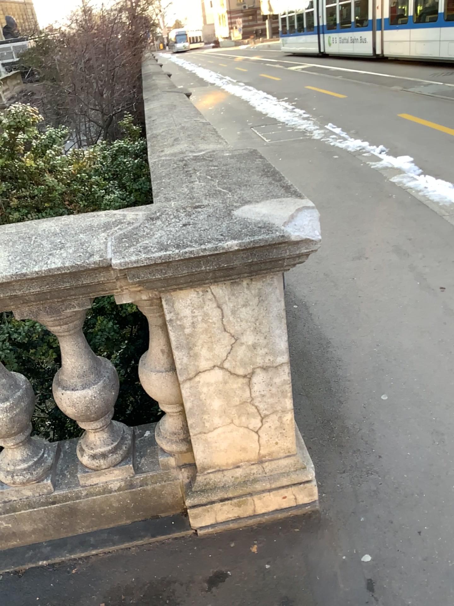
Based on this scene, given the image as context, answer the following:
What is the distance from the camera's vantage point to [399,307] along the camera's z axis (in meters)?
2.85

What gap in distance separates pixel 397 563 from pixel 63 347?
1.21 metres

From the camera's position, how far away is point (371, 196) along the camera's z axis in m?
4.59

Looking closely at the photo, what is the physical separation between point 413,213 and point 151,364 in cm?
324

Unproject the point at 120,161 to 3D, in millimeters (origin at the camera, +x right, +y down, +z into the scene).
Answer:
(-650, -835, 3084)

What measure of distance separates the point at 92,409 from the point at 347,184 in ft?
13.3

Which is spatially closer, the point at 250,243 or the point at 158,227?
the point at 250,243

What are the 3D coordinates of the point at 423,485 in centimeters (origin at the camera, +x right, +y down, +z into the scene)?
(70, 67, 177)

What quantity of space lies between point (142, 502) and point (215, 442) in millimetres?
366

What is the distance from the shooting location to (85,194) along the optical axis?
295 centimetres

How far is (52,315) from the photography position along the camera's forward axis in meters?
1.37

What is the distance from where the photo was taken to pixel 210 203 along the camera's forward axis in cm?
137

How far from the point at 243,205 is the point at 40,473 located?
112 centimetres

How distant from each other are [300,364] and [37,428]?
1.46m

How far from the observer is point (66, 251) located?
1217 mm

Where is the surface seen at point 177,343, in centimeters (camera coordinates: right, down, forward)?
(-14, 14, 146)

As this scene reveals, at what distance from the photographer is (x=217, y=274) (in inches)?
50.8

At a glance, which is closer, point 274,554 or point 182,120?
point 274,554

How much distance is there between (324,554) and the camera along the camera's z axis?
1.60m

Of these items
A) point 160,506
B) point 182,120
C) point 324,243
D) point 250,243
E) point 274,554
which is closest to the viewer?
point 250,243

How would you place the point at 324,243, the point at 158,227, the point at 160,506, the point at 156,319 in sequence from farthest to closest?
the point at 324,243, the point at 160,506, the point at 156,319, the point at 158,227

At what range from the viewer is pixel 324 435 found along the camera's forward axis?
80.4 inches
